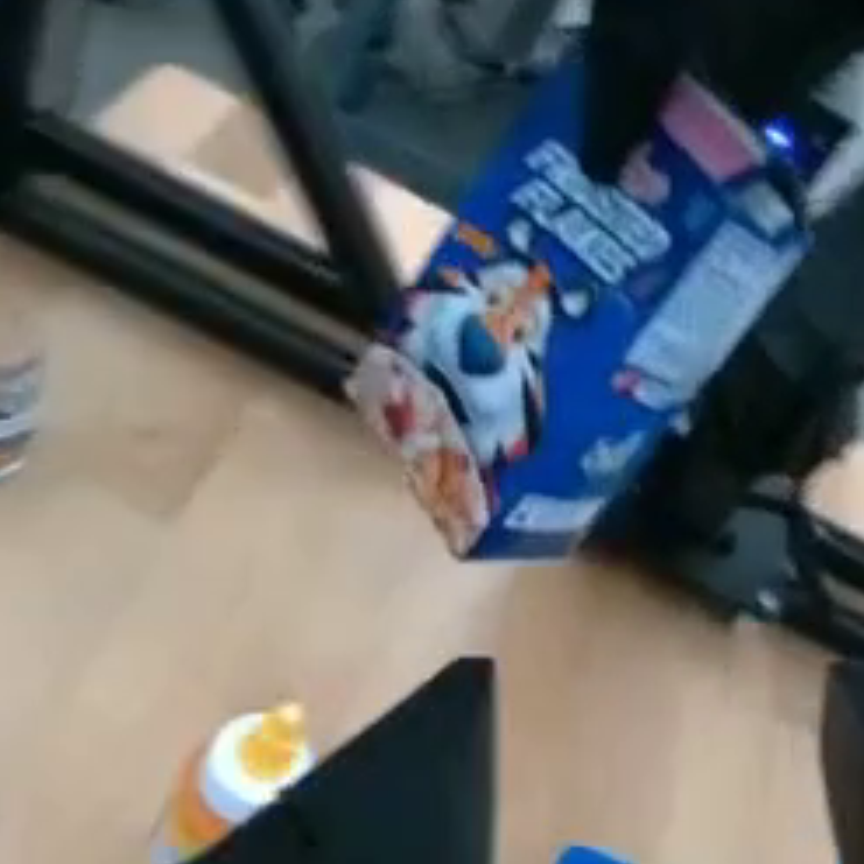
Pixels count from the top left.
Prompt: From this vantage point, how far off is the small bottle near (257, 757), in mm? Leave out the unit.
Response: 301

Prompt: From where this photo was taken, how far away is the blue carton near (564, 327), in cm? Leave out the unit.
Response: 29.2

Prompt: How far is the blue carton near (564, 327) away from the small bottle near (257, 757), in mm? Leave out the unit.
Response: 139

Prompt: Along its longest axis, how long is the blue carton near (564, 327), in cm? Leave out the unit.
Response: 13.2

